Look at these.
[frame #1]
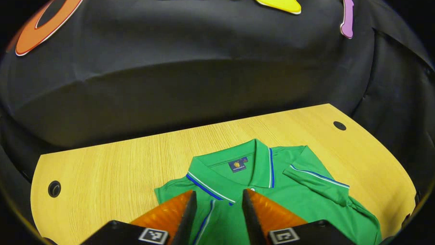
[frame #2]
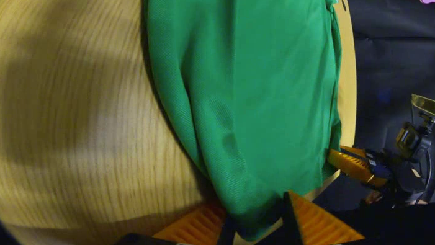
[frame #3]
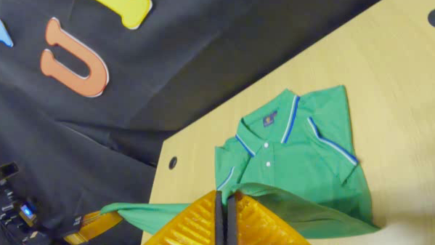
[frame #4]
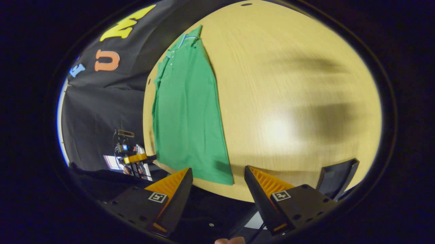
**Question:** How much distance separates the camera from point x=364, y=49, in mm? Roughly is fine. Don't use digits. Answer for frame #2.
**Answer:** seven hundred thirty-four millimetres

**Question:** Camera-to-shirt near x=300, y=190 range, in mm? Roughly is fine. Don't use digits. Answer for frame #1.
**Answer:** two hundred twelve millimetres

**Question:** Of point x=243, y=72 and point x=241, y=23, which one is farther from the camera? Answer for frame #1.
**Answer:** point x=243, y=72

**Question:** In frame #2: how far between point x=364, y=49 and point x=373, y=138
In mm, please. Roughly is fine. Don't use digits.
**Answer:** five hundred ninety-three millimetres

